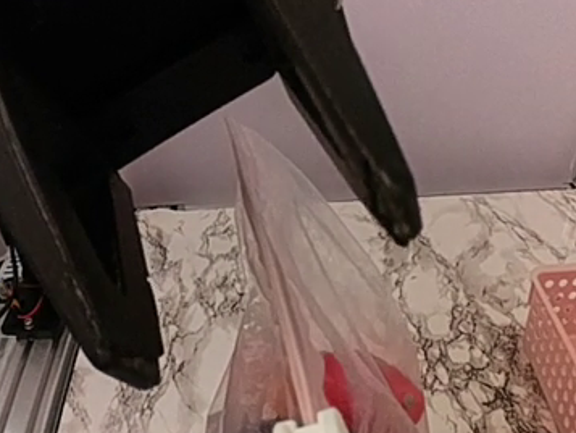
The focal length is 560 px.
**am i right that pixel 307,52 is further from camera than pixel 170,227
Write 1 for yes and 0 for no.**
0

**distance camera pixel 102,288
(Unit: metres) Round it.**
0.08

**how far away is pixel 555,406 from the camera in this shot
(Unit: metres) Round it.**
0.41

